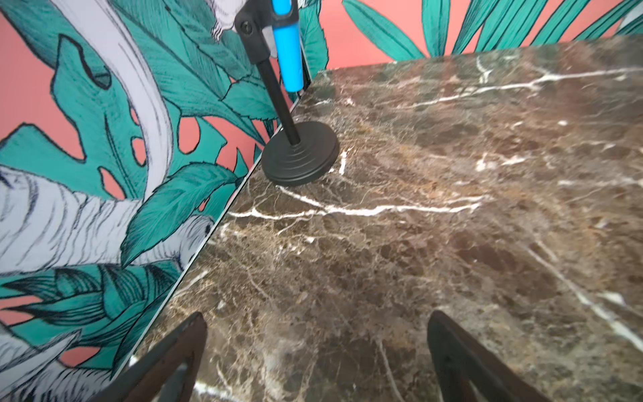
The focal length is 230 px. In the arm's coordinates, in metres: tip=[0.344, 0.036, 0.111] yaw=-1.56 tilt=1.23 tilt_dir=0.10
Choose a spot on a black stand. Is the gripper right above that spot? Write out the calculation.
Black stand: at (300, 154)
Where the gripper would land: (349, 363)
Gap right in the image ≈ -0.038 m
Gap up in the image ≈ 0.208 m
Image right, in the arm's axes = (cos(yaw), sin(yaw)) = (cos(-1.56), sin(-1.56)) = (0.011, -1.000)
Image up, in the arm's axes = (-sin(yaw), cos(yaw)) = (1.000, 0.011)
Move = gap right × image right + gap up × image up = -0.038 × (0.011, -1.000) + 0.208 × (1.000, 0.011) = (0.208, 0.040) m
New position = tip + move = (0.344, 0.036) + (0.208, 0.040) = (0.552, 0.076) m
Length of the move = √(0.208² + 0.040²) = 0.212 m
Lined up (within 0.02 m)? 0.212 ≥ 0.02, so no
